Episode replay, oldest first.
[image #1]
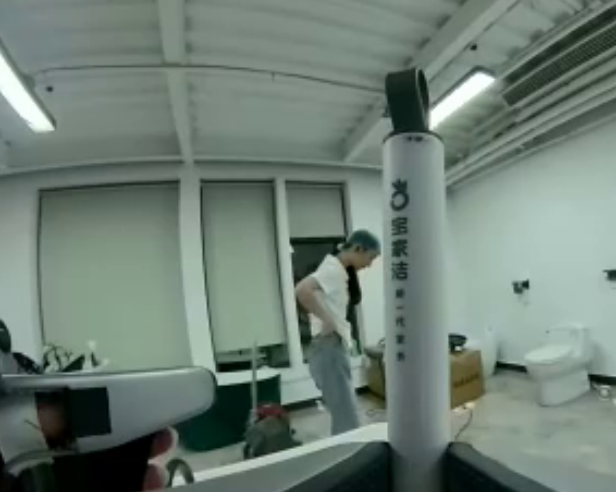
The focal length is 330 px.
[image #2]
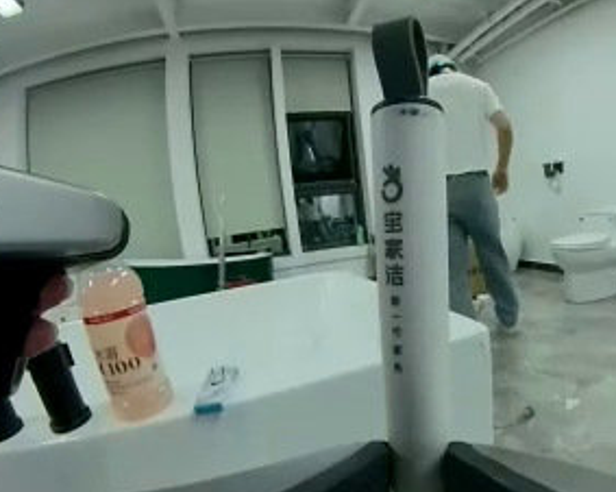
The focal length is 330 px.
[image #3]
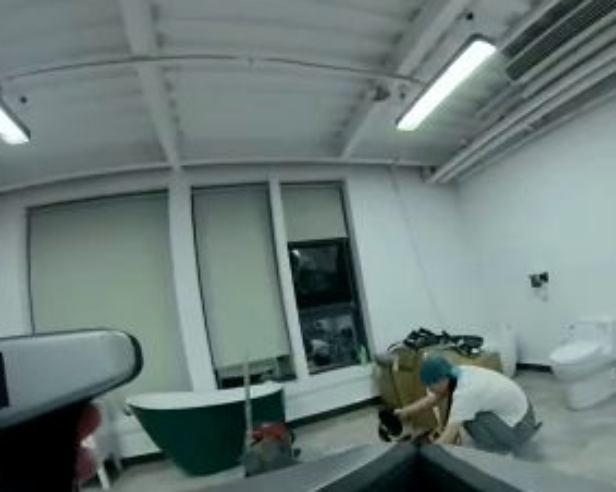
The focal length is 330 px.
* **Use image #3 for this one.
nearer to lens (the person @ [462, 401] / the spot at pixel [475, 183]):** the person @ [462, 401]
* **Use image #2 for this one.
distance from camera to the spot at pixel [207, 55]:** 3.0 m
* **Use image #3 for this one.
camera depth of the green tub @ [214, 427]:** 2.1 m
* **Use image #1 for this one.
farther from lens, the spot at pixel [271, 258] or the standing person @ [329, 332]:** the spot at pixel [271, 258]
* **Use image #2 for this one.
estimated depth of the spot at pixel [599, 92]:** 1.7 m
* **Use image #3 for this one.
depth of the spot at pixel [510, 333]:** 2.6 m
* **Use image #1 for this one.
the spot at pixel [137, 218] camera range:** 3.2 m
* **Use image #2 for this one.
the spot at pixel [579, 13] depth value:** 1.7 m
